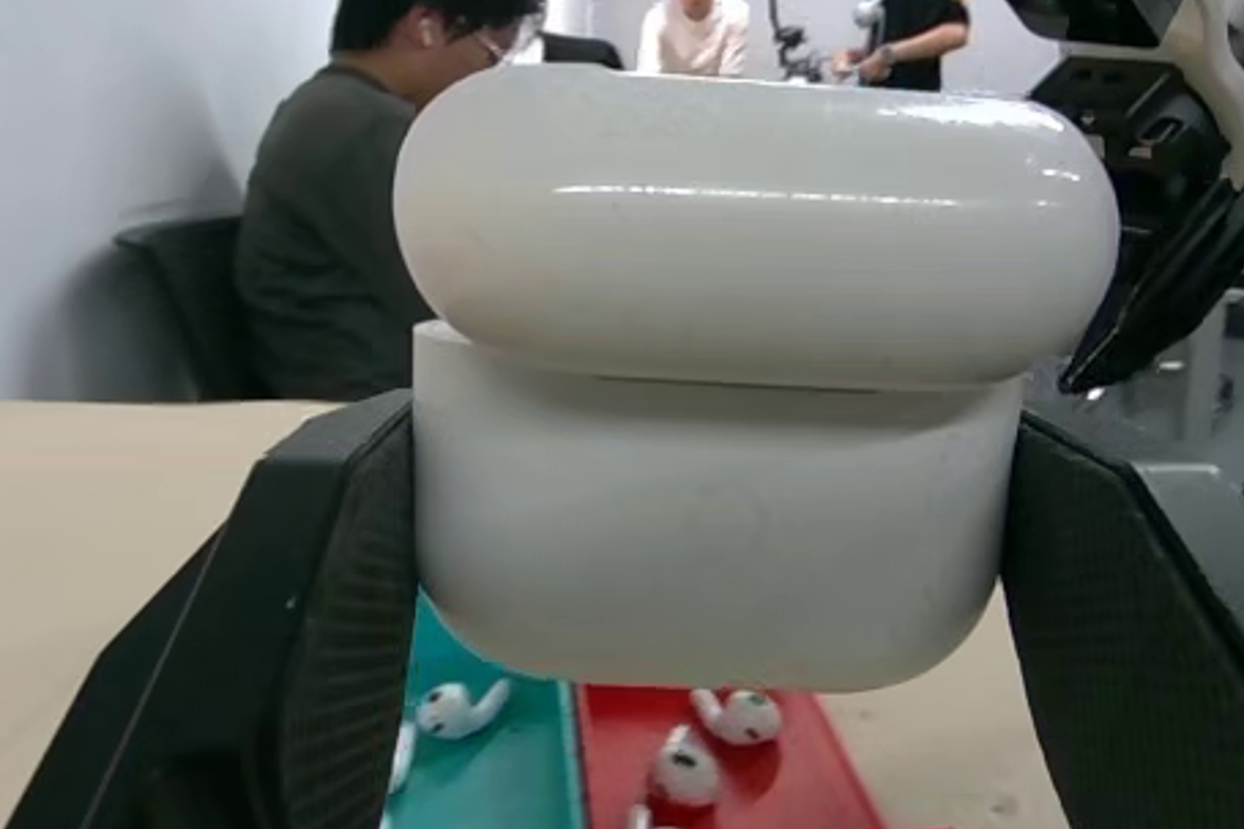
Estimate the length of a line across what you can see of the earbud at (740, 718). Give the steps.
Actual span ≈ 2.4 cm
Edge pixels: (701, 718), (780, 718)
Span in the image = 780 - 701 = 79 px
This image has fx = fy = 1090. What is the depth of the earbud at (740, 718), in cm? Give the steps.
Distance = focal length · actual span / span in the image = 1090 · 2.4 / 79 = 33.1 cm
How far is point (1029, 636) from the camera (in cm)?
9.0
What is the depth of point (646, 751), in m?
0.316
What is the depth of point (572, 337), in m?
0.082
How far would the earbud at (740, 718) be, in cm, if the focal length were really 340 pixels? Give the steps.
Distance = focal length · actual span / span in the image = 340 · 2.4 / 79 = 10.3 cm
